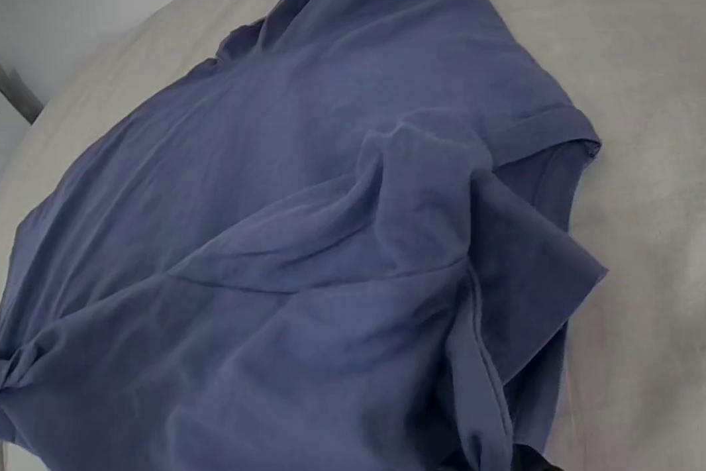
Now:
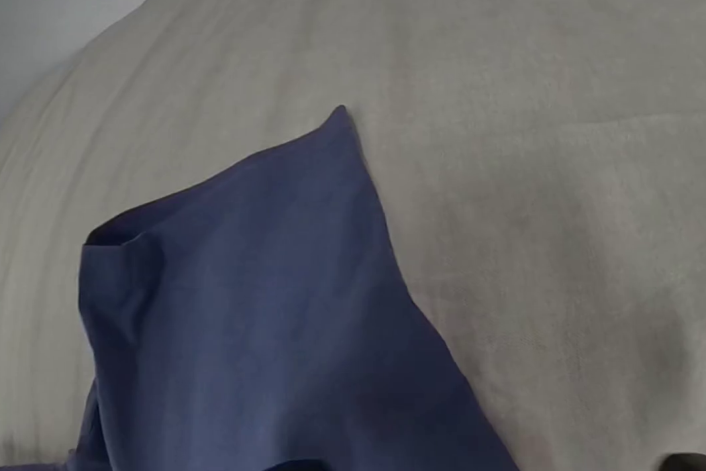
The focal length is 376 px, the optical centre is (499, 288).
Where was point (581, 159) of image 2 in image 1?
[592, 21]
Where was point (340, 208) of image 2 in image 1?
[431, 37]
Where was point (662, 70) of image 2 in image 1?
out of view
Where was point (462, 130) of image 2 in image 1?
[512, 9]
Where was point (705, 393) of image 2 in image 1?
[690, 134]
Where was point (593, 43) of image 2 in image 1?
out of view
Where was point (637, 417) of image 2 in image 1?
[638, 138]
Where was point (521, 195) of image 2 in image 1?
[551, 35]
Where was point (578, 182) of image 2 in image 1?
[590, 30]
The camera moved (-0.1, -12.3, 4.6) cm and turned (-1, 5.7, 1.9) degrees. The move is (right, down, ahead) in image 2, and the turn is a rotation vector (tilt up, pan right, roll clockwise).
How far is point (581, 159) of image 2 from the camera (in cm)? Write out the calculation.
Same point in image 1: (592, 21)
Lens distortion: too large to triangulate
Estimated depth ≈ 16.0 cm
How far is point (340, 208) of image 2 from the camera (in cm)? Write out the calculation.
Same point in image 1: (431, 37)
Lens distortion: too large to triangulate
Estimated depth ≈ 14.3 cm
